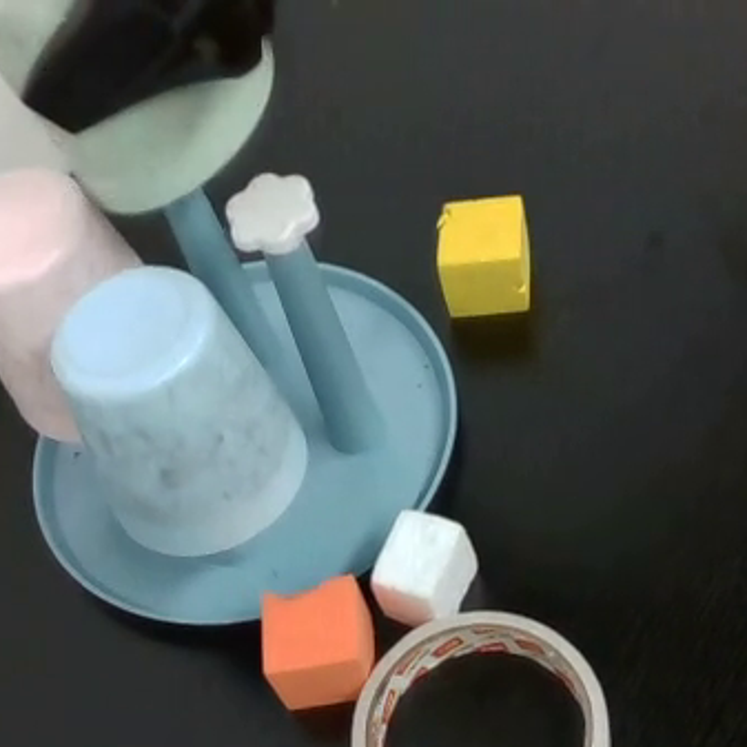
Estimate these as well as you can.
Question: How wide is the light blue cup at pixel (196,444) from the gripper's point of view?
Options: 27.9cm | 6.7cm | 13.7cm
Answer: 6.7cm

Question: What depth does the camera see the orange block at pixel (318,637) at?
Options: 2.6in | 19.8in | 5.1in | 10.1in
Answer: 19.8in

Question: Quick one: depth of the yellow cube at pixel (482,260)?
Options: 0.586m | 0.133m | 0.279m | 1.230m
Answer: 0.586m

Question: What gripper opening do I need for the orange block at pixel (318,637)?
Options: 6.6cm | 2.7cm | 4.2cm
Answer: 4.2cm

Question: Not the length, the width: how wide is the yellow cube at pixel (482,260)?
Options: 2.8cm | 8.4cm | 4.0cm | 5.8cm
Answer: 4.0cm

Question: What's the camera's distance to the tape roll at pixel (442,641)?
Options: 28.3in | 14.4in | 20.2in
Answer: 20.2in

